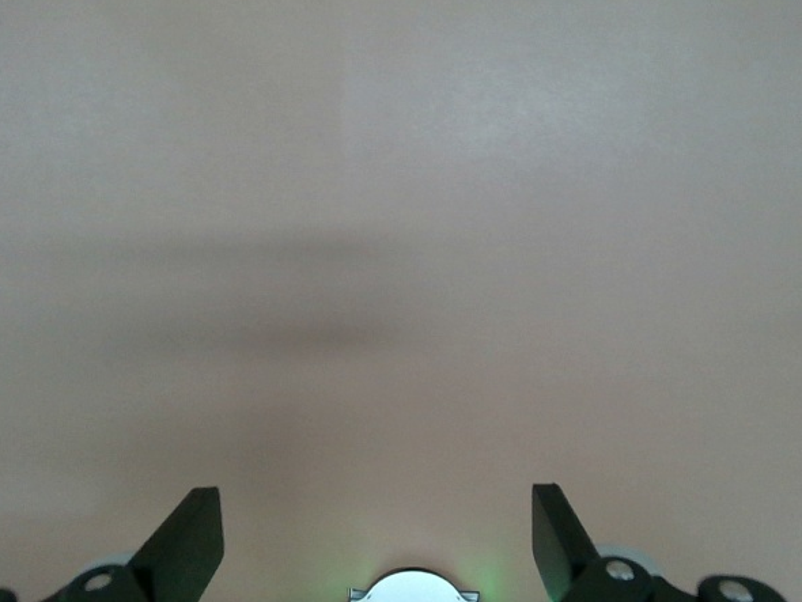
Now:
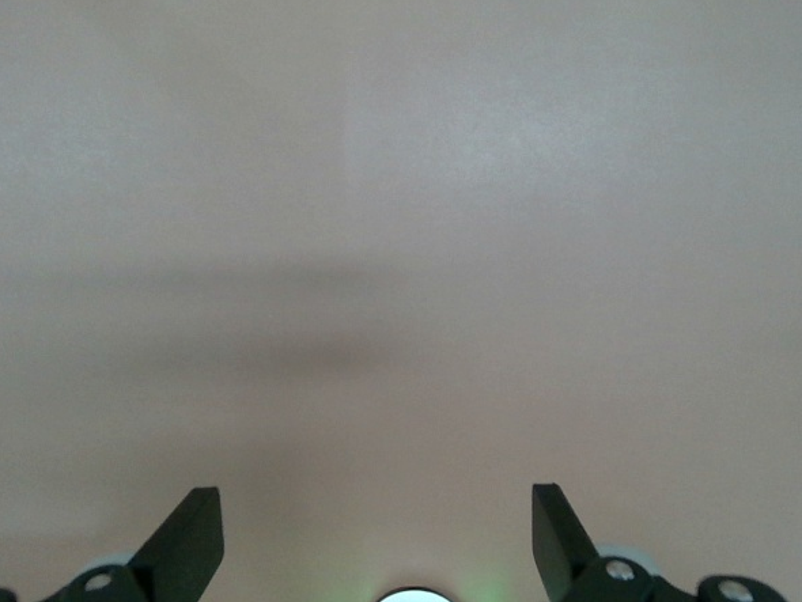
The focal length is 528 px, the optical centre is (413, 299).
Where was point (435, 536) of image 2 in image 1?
[434, 517]
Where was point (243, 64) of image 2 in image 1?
[234, 27]
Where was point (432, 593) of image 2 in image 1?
[431, 573]
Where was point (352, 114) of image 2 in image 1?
[350, 82]
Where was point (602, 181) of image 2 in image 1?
[613, 154]
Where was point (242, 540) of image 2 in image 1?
[239, 519]
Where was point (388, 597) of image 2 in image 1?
[386, 577]
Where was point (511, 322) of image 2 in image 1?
[515, 302]
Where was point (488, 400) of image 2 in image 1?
[490, 381]
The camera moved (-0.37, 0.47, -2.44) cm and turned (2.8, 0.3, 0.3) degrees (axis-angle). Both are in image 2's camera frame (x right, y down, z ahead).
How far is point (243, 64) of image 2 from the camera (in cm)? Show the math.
Same point in image 1: (234, 27)
Lens distortion: small
Without the rotation = (234, 27) rotated by (-2.8, -0.3, -0.3) degrees = (234, 59)
Disparity in x = 234 - 243 = -9 px, too small to triangulate
Estimated depth ≈ 60.6 cm
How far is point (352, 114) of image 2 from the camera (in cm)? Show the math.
Same point in image 1: (350, 82)
Lens distortion: small
Without the rotation = (350, 82) rotated by (-2.8, -0.3, -0.3) degrees = (347, 112)
Disparity in x = 347 - 352 = -5 px, too small to triangulate
Estimated depth ≈ 61.7 cm
